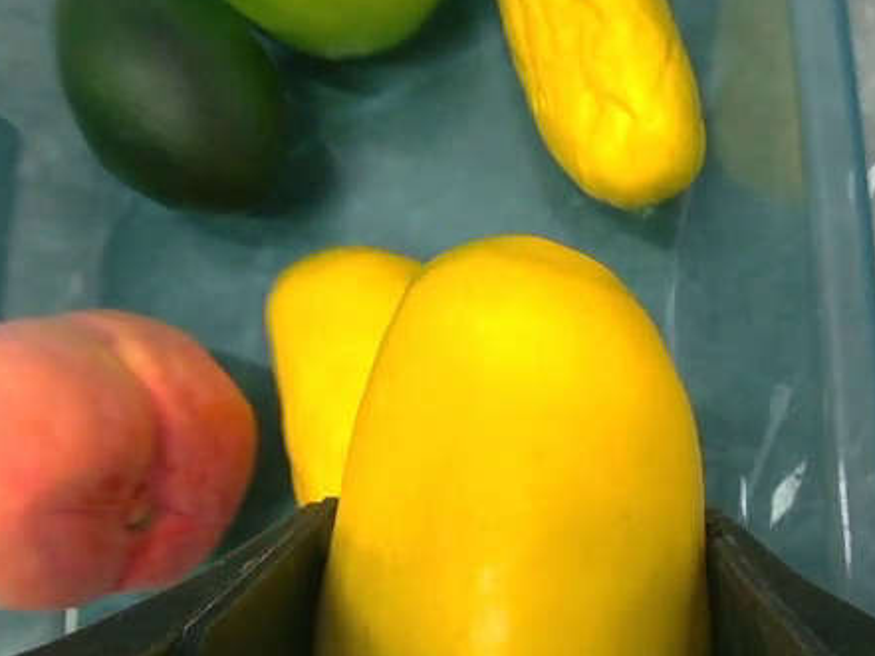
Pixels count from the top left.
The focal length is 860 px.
### Between the dark avocado and the bumpy yellow oblong fruit seen at (600, 64), which sits farther from the robot's fingertips?
The dark avocado

### Of the yellow mango and the peach, which would the gripper's fingertips have to travel farther to reach?
The peach

